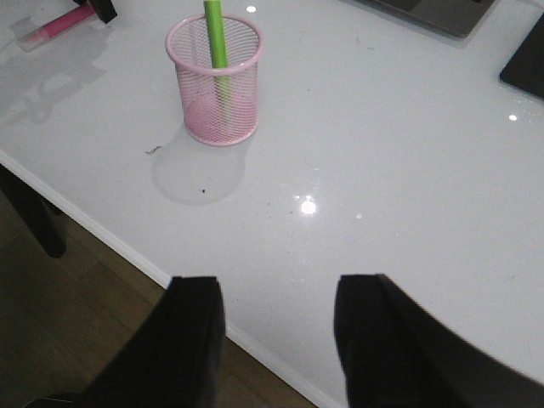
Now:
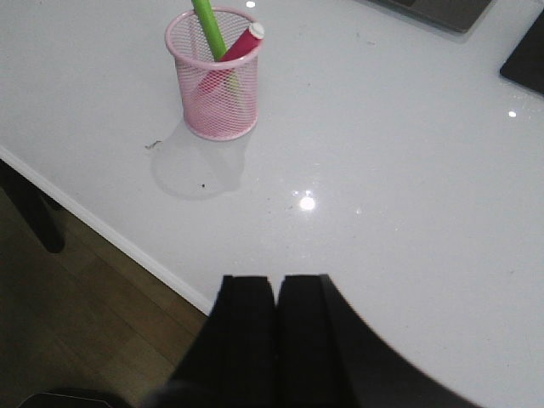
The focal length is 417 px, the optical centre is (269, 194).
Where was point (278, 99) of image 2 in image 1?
[278, 104]
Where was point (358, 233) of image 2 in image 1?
[358, 238]
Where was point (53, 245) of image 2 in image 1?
[54, 249]
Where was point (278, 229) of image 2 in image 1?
[278, 234]
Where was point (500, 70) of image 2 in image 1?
[499, 75]
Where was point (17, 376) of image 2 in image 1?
[18, 381]
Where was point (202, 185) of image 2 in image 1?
[202, 190]
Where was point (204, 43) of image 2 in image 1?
[204, 49]
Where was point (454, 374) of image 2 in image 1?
hidden
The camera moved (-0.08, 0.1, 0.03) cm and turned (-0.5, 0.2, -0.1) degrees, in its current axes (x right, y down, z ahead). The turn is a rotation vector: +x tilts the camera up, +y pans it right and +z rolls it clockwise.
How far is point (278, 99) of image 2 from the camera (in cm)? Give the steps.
In image 1: (278, 104)
Lens distortion: small
With the camera's turn undone = (278, 104) rotated by (0.5, -0.2, 0.1) degrees = (277, 100)
Disparity in x = 277 - 278 = -1 px, too small to triangulate
Estimated depth ≈ 47.8 cm
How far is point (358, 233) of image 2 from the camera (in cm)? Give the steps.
In image 1: (358, 238)
Lens distortion: small
With the camera's turn undone = (358, 238) rotated by (0.5, -0.2, 0.1) degrees = (356, 234)
Disparity in x = 356 - 358 = -2 px, too small to triangulate
Estimated depth ≈ 38.4 cm
